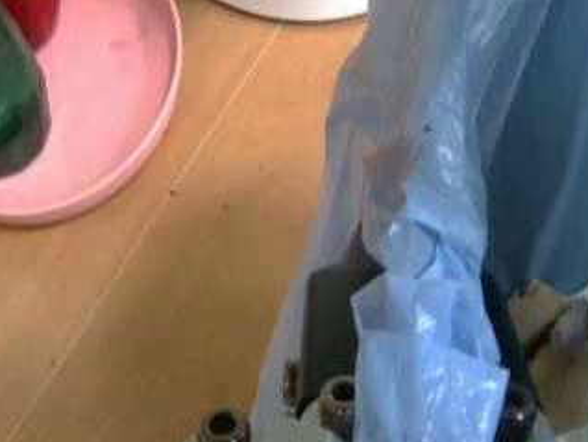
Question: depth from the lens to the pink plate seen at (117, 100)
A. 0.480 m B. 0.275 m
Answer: A

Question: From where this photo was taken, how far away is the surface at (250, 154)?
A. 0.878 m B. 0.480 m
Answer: B

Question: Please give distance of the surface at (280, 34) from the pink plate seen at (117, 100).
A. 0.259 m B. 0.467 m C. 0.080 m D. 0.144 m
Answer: D

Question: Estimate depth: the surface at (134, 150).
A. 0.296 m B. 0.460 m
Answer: B

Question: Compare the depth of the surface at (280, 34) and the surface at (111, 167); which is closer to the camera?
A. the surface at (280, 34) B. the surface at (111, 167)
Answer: B

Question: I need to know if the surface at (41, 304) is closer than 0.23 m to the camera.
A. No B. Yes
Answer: A

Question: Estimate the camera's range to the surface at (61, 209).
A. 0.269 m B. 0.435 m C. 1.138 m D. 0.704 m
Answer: B

